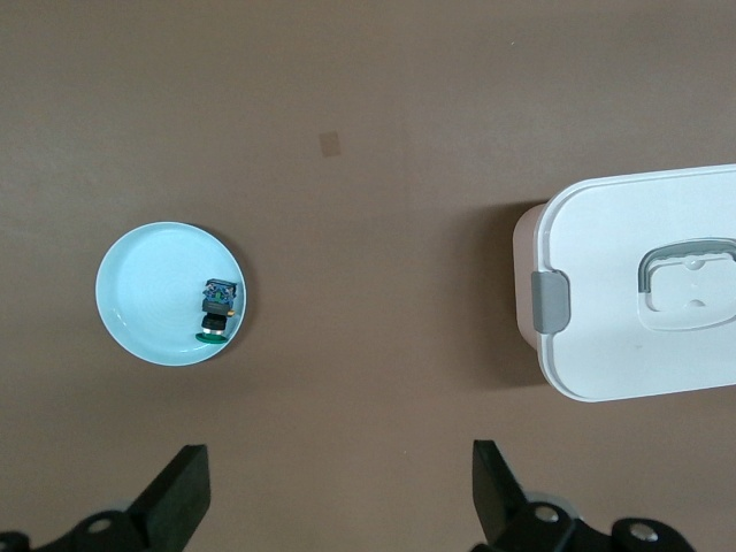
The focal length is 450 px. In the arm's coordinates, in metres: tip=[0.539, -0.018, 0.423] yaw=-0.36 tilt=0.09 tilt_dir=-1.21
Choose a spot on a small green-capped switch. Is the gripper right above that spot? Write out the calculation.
Small green-capped switch: at (217, 311)
Going straight down, the gripper lands at: (343, 277)
Error right in the picture ~ -0.157 m
Error up in the picture ~ -0.034 m
Picture right, in the arm's axes = (cos(yaw), sin(yaw)) = (cos(-0.36), sin(-0.36)) = (0.936, -0.352)
Picture up, in the arm's axes = (-sin(yaw), cos(yaw)) = (0.352, 0.936)
Move = error right * picture right + error up * picture up = -0.157 * (0.936, -0.352) + (-0.034) * (0.352, 0.936) = (-0.159, 0.023) m
Target = tip + move = (0.539, -0.018) + (-0.159, 0.023) = (0.380, 0.005) m
Distance to move = sqrt((-0.159)**2 + 0.023**2) = 0.161 m
Lined up (within 0.02 m)? 0.161 >= 0.02, so no
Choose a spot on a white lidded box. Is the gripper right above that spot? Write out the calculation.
White lidded box: at (644, 299)
Going straight down, the gripper lands at: (343, 277)
Error right in the picture ~ 0.316 m
Error up in the picture ~ -0.010 m
Picture right, in the arm's axes = (cos(yaw), sin(yaw)) = (cos(-0.36), sin(-0.36)) = (0.936, -0.352)
Picture up, in the arm's axes = (-sin(yaw), cos(yaw)) = (0.352, 0.936)
Move = error right * picture right + error up * picture up = 0.316 * (0.936, -0.352) + (-0.010) * (0.352, 0.936) = (0.292, -0.121) m
Target = tip + move = (0.539, -0.018) + (0.292, -0.121) = (0.831, -0.139) m
Distance to move = sqrt(0.292**2 + (-0.121)**2) = 0.316 m
Lined up (within 0.02 m)? 0.316 >= 0.02, so no
